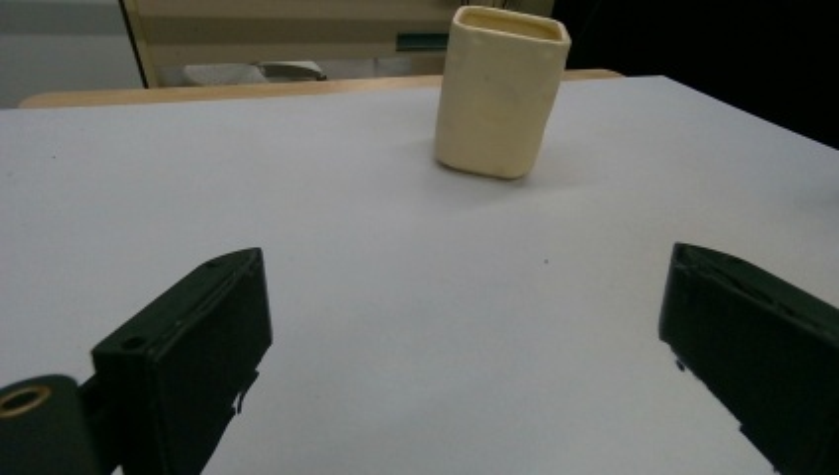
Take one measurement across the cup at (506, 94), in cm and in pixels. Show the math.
Actual size ~ 8.0 cm
Endpoints: (441, 83), (552, 102)
Size in pixels = sqrt((552 - 441)**2 + (102 - 83)**2) = 113 px
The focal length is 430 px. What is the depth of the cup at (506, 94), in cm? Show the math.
Distance from the camera = focal length * actual size / size in pixels = 430 * 8.0 / 113 = 30.4 cm
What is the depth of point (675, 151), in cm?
43.7
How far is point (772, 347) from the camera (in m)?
0.065
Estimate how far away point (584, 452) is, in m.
0.180
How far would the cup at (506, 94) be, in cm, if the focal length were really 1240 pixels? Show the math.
Distance from the camera = focal length * actual size / size in pixels = 1240 * 8.0 / 113 = 87.8 cm
